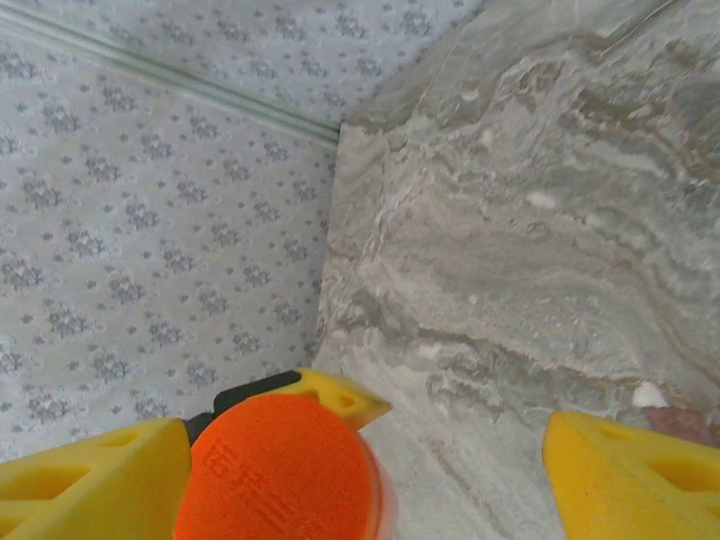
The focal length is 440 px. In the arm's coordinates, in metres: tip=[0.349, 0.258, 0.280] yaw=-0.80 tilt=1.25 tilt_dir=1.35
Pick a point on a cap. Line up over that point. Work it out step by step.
Cap: at (276, 474)
Going straight down, the gripper lands: right of the picture
Error right in the picture ≈ -0.025 m
Error up in the picture ≈ -0.006 m
Picture right, in the arm's axes = (cos(yaw), sin(yaw)) = (cos(-0.80), sin(-0.80)) = (0.697, -0.717)
Picture up, in the arm's axes = (-sin(yaw), cos(yaw)) = (0.717, 0.697)
Move = error right * picture right + error up * picture up = -0.025 * (0.697, -0.717) + (-0.006) * (0.717, 0.697) = (-0.022, 0.014) m
New position = tip + move = (0.349, 0.258) + (-0.022, 0.014) = (0.327, 0.272) m
Length of the move = sqrt((-0.022)^2 + 0.014^2) = 0.026 m
Lined up to begin with (within 0.02 m)? 0.026 >= 0.02, so no
